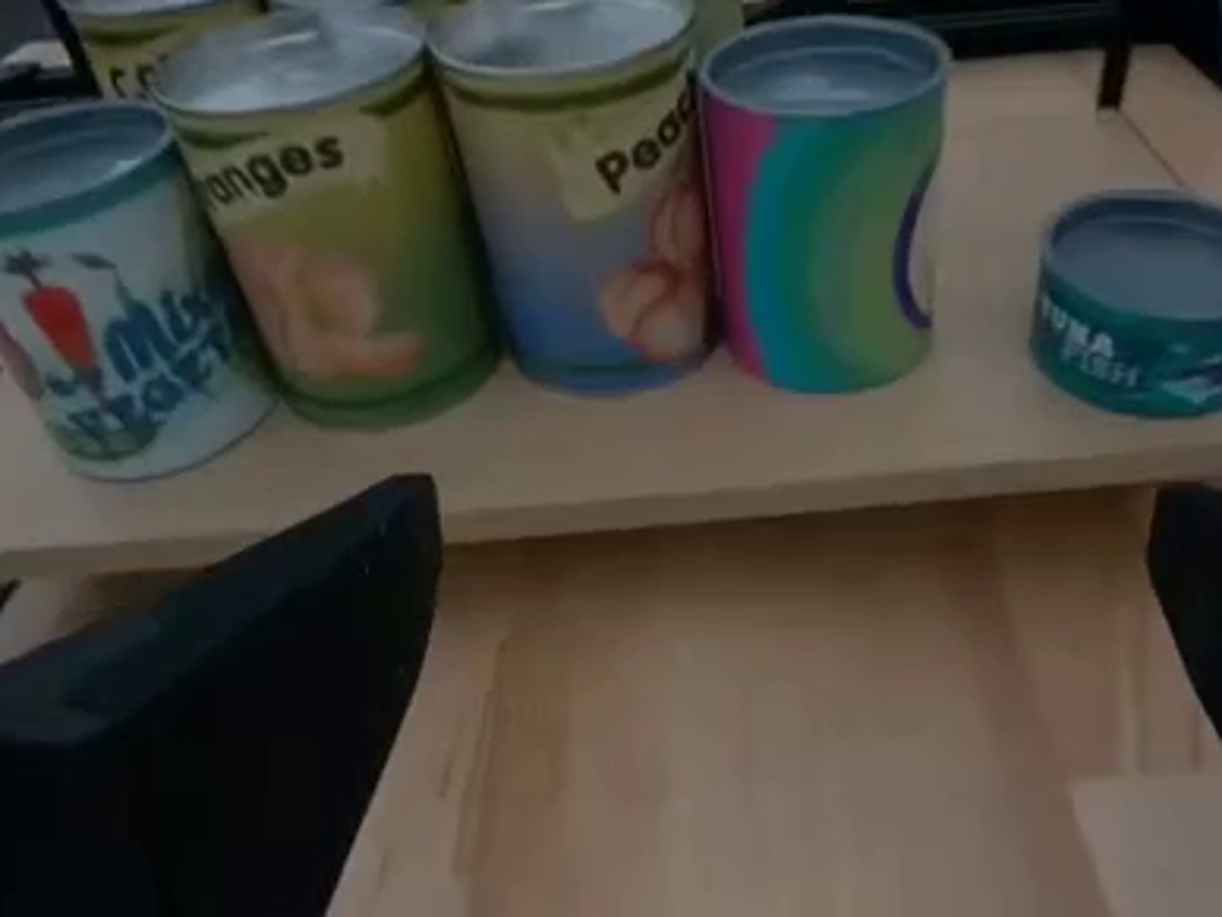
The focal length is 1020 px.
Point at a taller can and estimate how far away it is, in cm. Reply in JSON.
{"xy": [565, 51], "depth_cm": 24.9}
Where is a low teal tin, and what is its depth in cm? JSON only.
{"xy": [1166, 269], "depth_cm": 27.9}
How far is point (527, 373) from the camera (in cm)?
30.1
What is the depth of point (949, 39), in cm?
57.7
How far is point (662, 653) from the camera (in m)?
0.278
